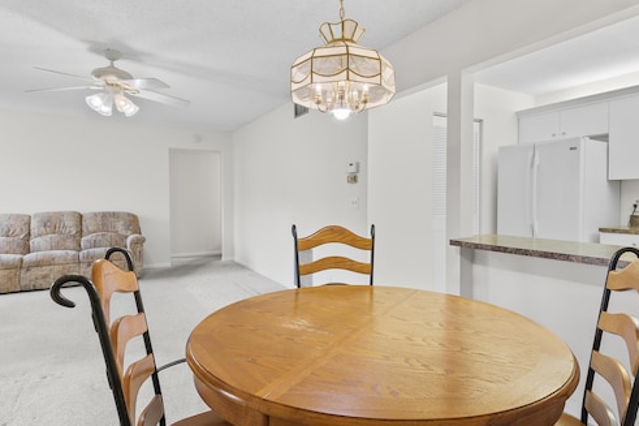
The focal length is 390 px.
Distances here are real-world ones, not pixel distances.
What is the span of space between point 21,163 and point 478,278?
6268mm

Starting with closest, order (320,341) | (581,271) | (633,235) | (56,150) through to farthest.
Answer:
(320,341)
(581,271)
(633,235)
(56,150)

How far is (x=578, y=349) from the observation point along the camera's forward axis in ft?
6.53

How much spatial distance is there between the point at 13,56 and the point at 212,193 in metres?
4.73

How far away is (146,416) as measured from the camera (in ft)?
3.69

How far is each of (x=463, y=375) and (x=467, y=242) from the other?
157 cm

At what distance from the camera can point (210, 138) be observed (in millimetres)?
7021

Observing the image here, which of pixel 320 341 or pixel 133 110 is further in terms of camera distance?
pixel 133 110

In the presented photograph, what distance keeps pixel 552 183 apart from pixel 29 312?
17.4 feet

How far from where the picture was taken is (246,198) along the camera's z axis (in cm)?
649

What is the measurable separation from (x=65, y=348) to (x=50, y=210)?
11.9 feet

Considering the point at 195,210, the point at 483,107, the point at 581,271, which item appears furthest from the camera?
the point at 195,210

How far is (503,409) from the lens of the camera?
0.76 metres

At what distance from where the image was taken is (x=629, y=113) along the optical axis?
350 cm

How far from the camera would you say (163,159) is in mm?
6570

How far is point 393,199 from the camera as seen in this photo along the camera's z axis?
11.8ft

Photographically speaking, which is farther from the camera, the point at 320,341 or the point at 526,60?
the point at 526,60

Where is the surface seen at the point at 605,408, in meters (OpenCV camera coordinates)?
(0.77, 0.52, 1.02)

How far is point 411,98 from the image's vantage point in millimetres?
3656

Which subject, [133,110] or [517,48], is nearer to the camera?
[517,48]

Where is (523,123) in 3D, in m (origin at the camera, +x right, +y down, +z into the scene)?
(2.34, -1.03, 4.32)

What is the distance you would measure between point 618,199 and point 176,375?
14.0 ft

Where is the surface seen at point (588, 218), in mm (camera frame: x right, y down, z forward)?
(2448, 46, 3431)
